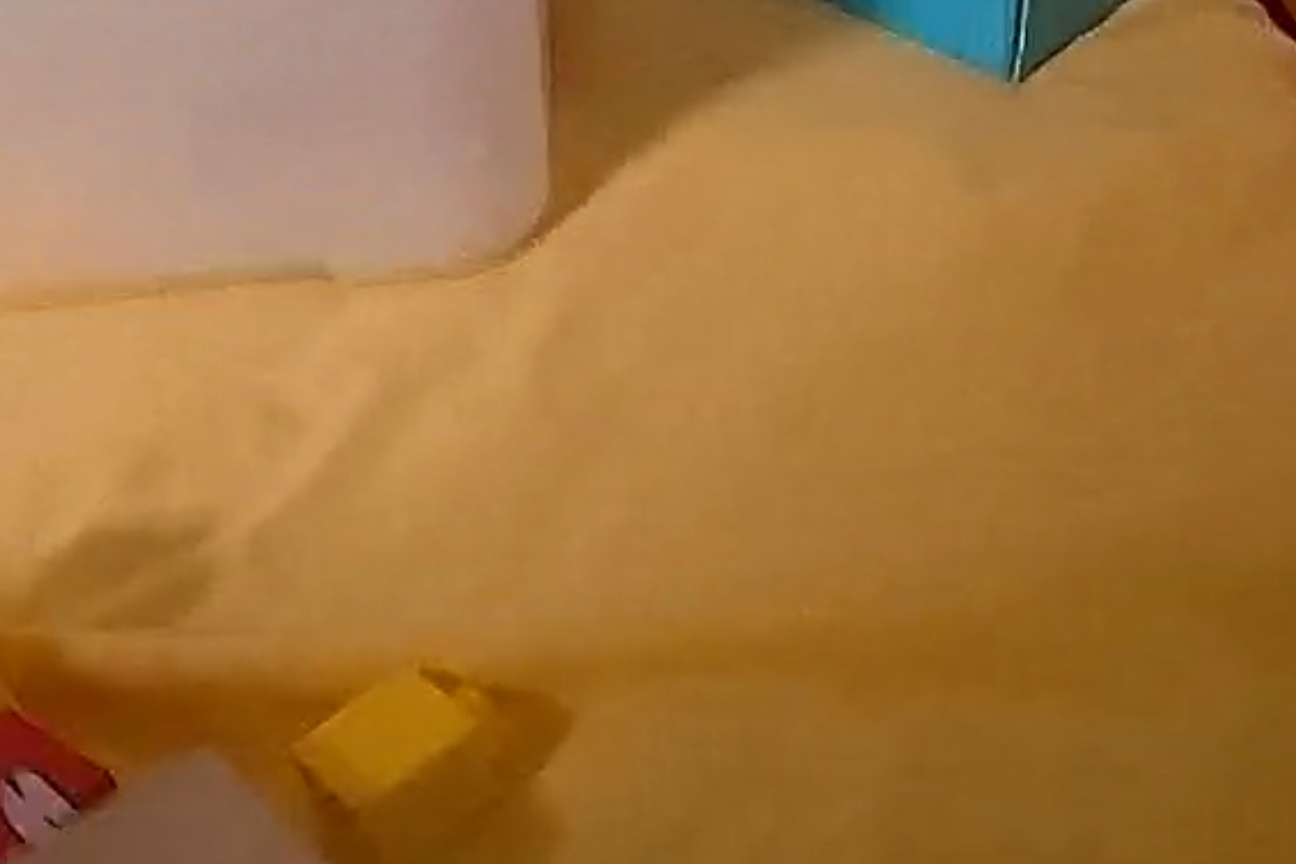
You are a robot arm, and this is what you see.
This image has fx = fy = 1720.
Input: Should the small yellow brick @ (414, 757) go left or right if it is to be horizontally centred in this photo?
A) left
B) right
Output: B
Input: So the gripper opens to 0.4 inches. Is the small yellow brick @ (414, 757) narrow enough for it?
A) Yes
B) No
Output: B
